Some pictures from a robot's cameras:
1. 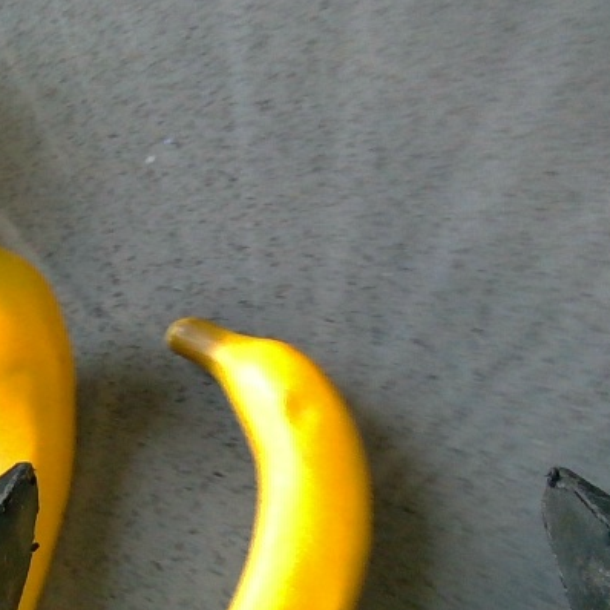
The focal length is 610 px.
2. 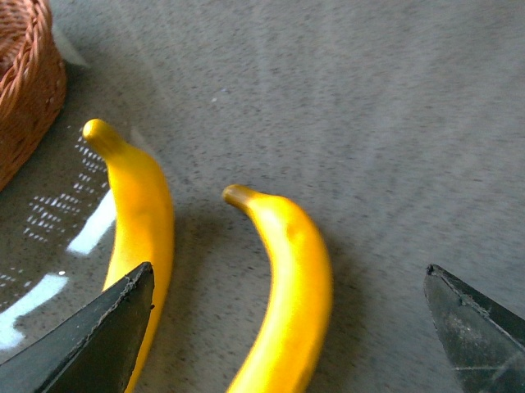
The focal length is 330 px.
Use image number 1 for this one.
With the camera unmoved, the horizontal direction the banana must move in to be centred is right.
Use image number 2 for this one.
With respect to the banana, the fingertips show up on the right side of the frame.
